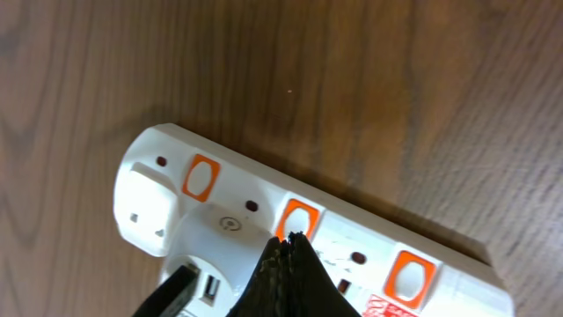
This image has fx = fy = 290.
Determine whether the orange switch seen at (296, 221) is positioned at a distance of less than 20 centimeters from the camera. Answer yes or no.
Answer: yes
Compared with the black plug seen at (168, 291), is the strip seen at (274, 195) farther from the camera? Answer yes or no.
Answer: yes
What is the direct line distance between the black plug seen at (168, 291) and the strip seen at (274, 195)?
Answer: Best guess: 61 millimeters.
